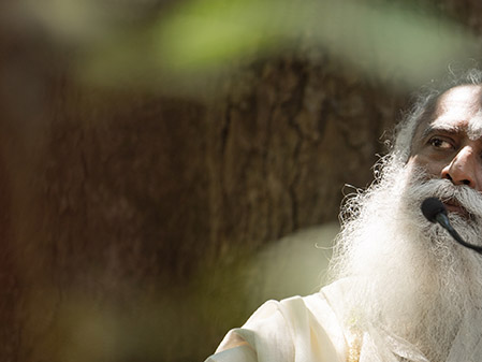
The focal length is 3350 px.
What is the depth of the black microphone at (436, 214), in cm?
310.0
